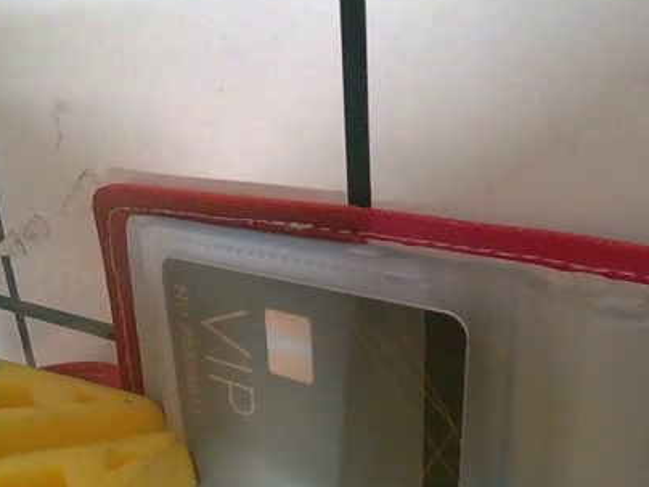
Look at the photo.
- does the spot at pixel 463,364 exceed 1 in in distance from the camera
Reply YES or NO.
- YES
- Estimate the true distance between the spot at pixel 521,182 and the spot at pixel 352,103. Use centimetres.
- 2.6 cm
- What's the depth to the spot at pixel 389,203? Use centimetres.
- 9.1 cm
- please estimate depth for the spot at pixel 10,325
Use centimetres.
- 16.1 cm
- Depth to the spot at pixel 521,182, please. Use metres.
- 0.079 m
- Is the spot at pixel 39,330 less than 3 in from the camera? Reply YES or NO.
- NO
